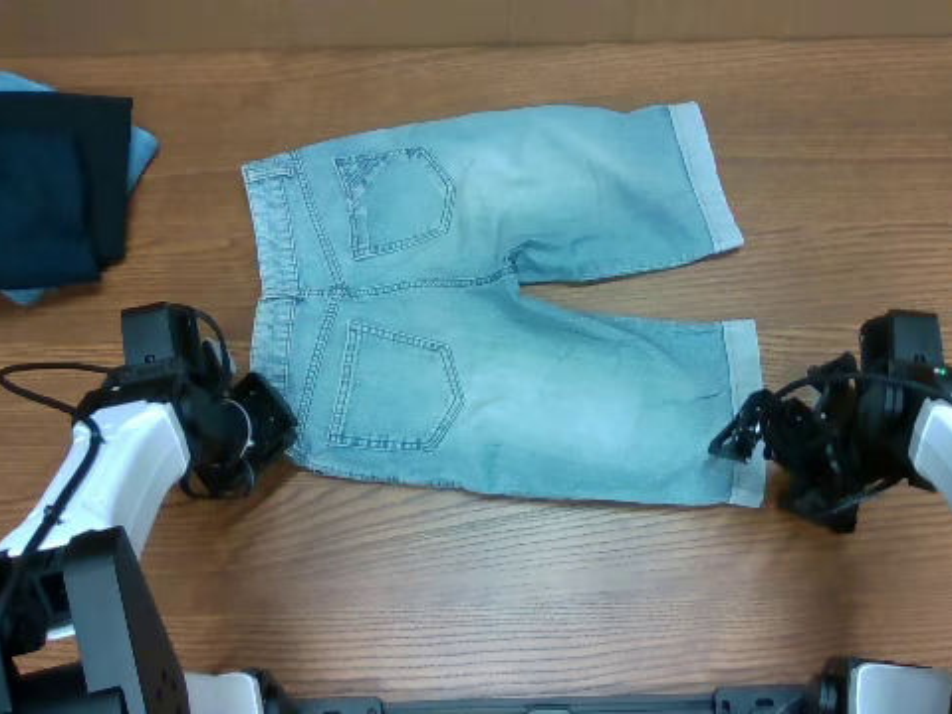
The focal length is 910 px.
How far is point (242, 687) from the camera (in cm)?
66.0
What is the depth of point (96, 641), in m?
0.434
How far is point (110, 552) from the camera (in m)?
0.439
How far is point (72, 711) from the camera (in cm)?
43.4
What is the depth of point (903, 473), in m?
0.704
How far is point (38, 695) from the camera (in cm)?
44.1
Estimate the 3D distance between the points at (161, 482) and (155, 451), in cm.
2.1
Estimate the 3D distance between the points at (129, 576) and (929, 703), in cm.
47.5
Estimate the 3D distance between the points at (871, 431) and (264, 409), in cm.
50.5
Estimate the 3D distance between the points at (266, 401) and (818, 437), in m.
0.480
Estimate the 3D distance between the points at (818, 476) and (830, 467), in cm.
1.9
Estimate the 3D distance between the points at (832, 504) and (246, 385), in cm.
52.5
